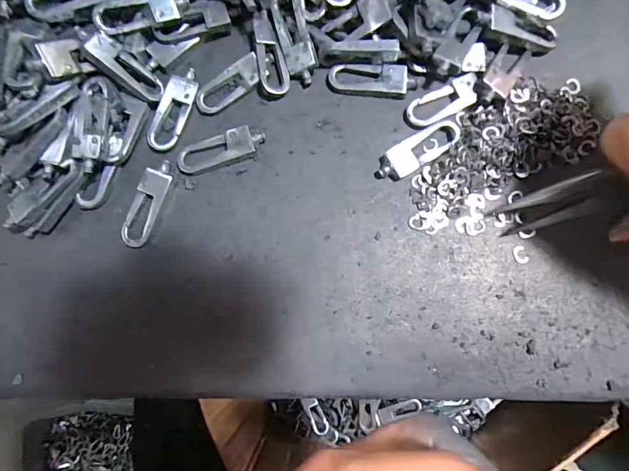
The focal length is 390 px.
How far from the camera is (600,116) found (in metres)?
0.189

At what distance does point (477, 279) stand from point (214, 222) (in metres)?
0.129

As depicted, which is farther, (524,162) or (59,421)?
(59,421)

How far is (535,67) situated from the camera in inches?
7.68

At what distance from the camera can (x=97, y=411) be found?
760 millimetres

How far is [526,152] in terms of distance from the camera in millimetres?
187

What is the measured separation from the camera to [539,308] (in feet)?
0.600

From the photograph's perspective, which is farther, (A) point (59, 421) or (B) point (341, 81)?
(A) point (59, 421)

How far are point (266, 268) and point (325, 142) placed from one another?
0.069 metres

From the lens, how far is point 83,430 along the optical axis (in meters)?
0.759

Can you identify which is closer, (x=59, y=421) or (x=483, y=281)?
(x=483, y=281)

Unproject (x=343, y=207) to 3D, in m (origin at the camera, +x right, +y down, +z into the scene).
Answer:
(0.014, -0.014, 0.192)

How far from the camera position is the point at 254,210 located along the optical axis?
0.192 m

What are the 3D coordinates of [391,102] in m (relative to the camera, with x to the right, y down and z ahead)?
(0.039, -0.067, 0.197)

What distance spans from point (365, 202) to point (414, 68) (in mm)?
71

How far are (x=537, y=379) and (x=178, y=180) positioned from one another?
0.193 metres

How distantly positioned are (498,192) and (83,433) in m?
0.879

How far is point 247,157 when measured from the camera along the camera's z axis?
0.194 metres

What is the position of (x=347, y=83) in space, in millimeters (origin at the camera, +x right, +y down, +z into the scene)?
(16, -76, 197)

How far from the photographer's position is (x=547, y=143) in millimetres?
186

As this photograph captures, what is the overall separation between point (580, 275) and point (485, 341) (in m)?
0.055
